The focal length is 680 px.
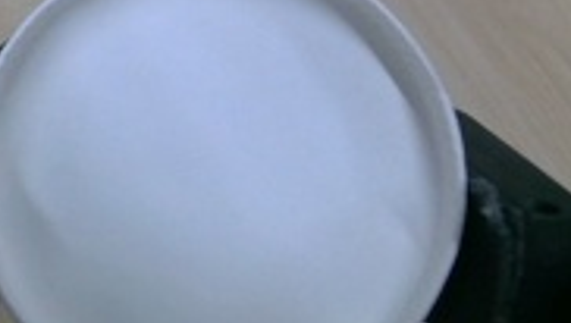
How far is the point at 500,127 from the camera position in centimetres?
27.5

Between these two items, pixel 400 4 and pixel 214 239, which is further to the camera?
pixel 400 4

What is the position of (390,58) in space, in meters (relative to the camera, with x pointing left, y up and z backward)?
(-0.012, 0.013, -0.087)

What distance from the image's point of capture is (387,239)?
0.083m

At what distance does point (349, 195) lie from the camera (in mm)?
84

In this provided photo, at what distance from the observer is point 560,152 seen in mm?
277

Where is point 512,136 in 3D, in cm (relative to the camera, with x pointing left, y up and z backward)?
(-8.2, 1.0, -27.5)

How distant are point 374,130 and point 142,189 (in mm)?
29

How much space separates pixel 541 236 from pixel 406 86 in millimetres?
22

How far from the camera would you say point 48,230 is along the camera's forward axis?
76mm

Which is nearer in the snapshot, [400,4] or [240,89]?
[240,89]

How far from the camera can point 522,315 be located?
3.22 inches

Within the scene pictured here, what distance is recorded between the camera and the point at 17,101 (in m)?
0.077

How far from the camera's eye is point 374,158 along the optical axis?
8.5cm

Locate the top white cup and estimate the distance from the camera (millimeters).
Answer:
[218,180], 81 millimeters
